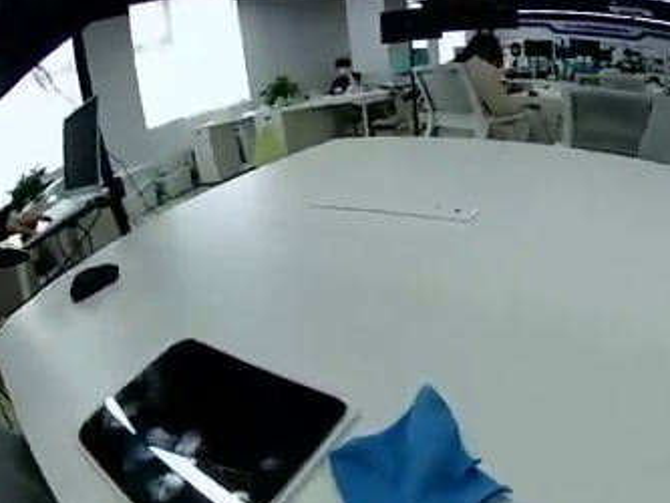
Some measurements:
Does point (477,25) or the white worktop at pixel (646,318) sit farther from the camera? point (477,25)
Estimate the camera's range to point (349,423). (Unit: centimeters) approximately 27.8 centimeters
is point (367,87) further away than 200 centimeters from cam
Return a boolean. true
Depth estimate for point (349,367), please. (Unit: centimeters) approximately 33.9 centimeters
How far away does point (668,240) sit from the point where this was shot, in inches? approximately 18.1 inches
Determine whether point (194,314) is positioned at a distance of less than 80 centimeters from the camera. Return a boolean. true
